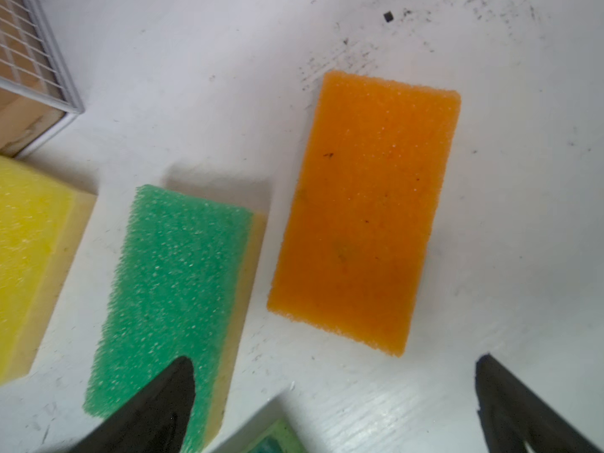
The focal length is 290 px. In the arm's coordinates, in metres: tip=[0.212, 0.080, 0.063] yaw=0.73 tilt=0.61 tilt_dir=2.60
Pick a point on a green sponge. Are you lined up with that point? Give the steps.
Green sponge: at (173, 292)
Going straight down, the gripper lands at: (348, 334)
Error right in the picture ≈ -0.091 m
Error up in the picture ≈ 0.016 m
Picture right, in the arm's axes = (cos(yaw), sin(yaw)) = (cos(0.73), sin(0.73)) = (0.745, 0.667)
Picture up, in the arm's axes = (-sin(yaw), cos(yaw)) = (-0.667, 0.745)
Move = error right × picture right + error up × picture up = -0.091 × (0.745, 0.667) + 0.016 × (-0.667, 0.745) = (-0.078, -0.049) m
New position = tip + move = (0.212, 0.080) + (-0.078, -0.049) = (0.134, 0.031) m
Distance to move = √((-0.078)² + (-0.049)²) = 0.092 m
Lined up (within 0.02 m)? 0.092 ≥ 0.02, so no
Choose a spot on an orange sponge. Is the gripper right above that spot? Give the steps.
Orange sponge: at (365, 208)
Going straight down, the gripper lands at: (348, 334)
Error right in the picture ≈ 0.008 m
Error up in the picture ≈ 0.054 m
Picture right, in the arm's axes = (cos(yaw), sin(yaw)) = (cos(0.73), sin(0.73)) = (0.745, 0.667)
Picture up, in the arm's axes = (-sin(yaw), cos(yaw)) = (-0.667, 0.745)
Move = error right × picture right + error up × picture up = 0.008 × (0.745, 0.667) + 0.054 × (-0.667, 0.745) = (-0.030, 0.046) m
New position = tip + move = (0.212, 0.080) + (-0.030, 0.046) = (0.182, 0.126) m
Distance to move = √((-0.030)² + 0.046²) = 0.055 m
Lined up (within 0.02 m)? 0.055 ≥ 0.02, so no
